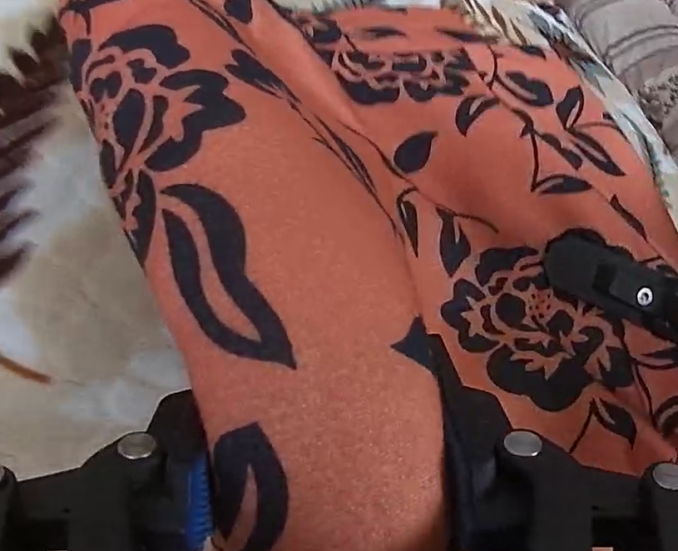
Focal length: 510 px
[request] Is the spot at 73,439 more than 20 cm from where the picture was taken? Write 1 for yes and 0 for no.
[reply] 0
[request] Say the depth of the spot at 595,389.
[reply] About 15 cm.
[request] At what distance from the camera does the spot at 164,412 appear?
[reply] About 9 cm.
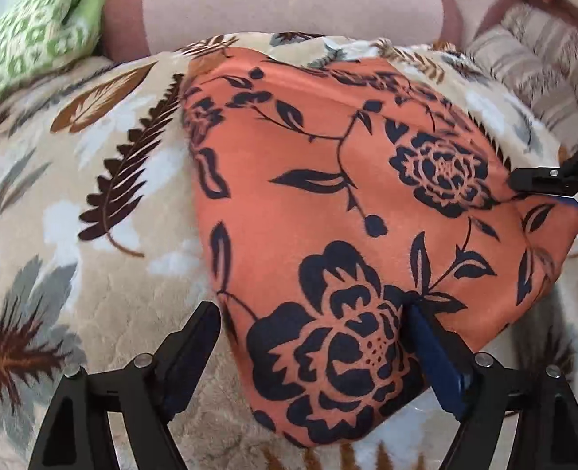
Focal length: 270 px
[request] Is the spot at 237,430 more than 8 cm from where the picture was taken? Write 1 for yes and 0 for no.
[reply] 1
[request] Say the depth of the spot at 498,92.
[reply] About 35 cm.
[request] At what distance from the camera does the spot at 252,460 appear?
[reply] About 10 cm.
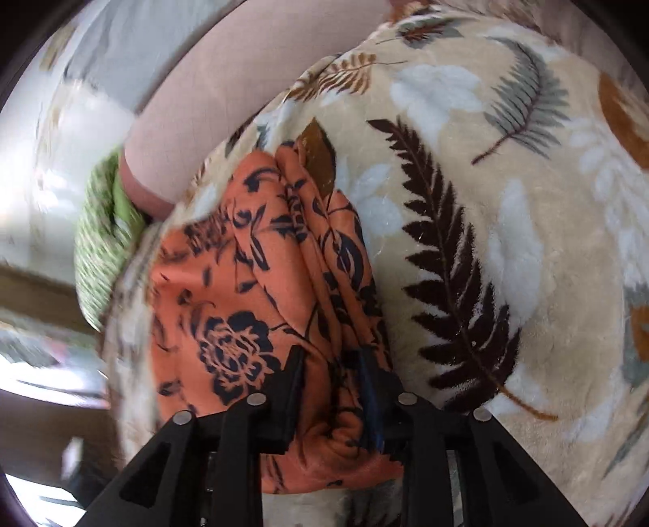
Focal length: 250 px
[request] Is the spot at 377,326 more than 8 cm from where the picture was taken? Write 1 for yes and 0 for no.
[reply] 1
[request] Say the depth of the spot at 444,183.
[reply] About 13 cm.
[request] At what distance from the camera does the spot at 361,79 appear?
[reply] About 20 cm.
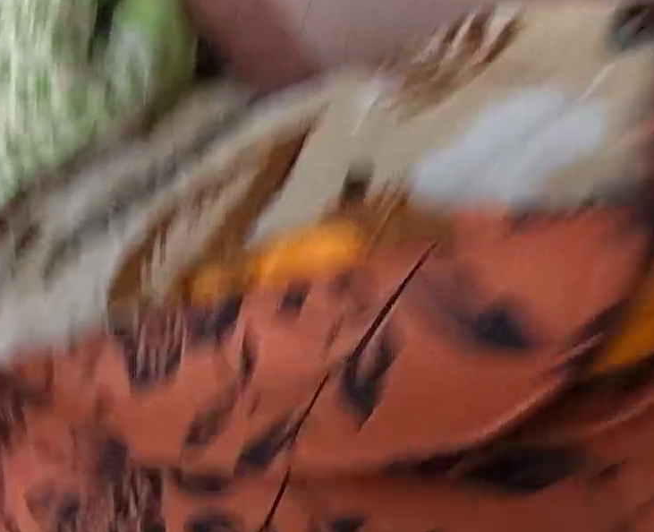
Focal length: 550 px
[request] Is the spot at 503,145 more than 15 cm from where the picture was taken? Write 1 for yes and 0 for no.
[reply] 1
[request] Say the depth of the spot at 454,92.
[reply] About 30 cm.
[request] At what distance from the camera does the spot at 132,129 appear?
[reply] About 41 cm.
